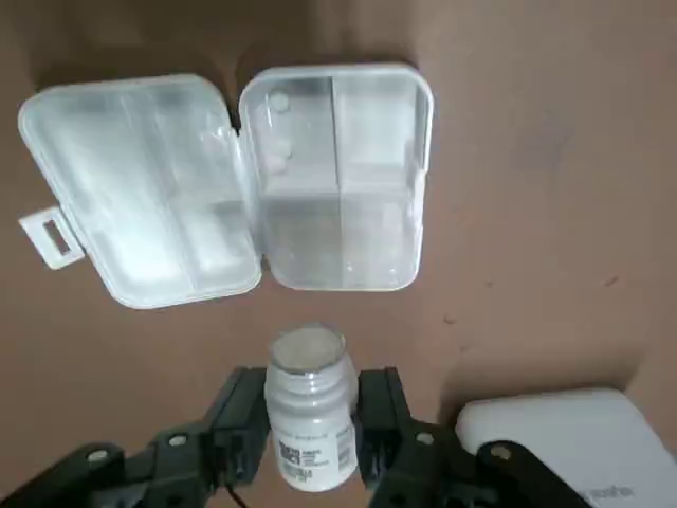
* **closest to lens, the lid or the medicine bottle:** medicine bottle
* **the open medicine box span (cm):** 15.0
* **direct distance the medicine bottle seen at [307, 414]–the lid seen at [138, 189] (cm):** 12.3
